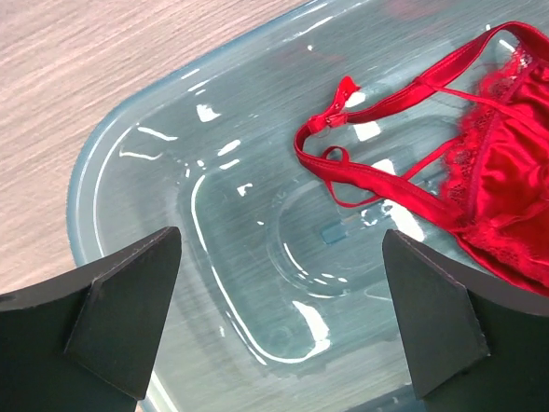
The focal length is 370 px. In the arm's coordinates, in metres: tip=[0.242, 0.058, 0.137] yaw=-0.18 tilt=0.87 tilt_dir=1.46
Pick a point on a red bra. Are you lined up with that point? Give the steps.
Red bra: at (510, 204)
Spot straight below the gripper: (297, 217)
Offset right in the image ≈ 0.143 m
Offset up in the image ≈ 0.012 m
Image right, in the arm's axes = (cos(yaw), sin(yaw)) = (cos(-0.18), sin(-0.18)) = (0.984, -0.179)
Image up, in the arm's axes = (-sin(yaw), cos(yaw)) = (0.179, 0.984)
Move = offset right × image right + offset up × image up = 0.143 × (0.984, -0.179) + 0.012 × (0.179, 0.984) = (0.143, -0.014) m
Target = tip + move = (0.242, 0.058) + (0.143, -0.014) = (0.385, 0.044) m
Length of the move = √(0.143² + (-0.014)²) = 0.144 m
Lined up (within 0.02 m)? 0.144 ≥ 0.02, so no
